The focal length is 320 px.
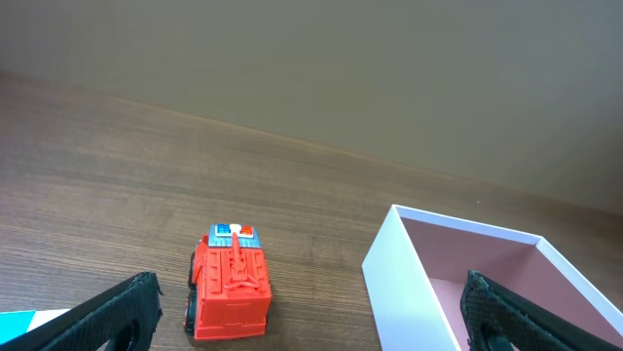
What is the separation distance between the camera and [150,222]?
0.33m

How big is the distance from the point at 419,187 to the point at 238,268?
0.44 m

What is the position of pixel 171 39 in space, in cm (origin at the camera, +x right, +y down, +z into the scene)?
(-23.4, -22.9, 52.4)

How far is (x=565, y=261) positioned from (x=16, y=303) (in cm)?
47.7

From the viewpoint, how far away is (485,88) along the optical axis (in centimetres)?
59.8

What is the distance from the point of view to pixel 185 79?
560 mm

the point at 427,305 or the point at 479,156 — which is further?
the point at 479,156

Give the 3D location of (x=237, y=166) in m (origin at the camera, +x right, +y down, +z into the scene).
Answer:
(-0.113, -0.015, 0.477)

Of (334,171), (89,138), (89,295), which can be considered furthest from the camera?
(334,171)

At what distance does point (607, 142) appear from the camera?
675mm

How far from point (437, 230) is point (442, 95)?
0.36 metres

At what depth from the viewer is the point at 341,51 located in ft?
1.80

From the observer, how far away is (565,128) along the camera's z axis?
65.1 centimetres

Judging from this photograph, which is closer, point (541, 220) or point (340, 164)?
point (340, 164)

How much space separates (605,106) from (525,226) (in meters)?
0.31

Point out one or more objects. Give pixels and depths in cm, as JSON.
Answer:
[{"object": "red toy truck", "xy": [230, 291], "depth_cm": 21.4}, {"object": "small multicoloured cube", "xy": [29, 317], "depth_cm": 17.8}]

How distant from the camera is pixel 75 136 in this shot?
0.43 m

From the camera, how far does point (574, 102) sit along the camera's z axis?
24.54 inches
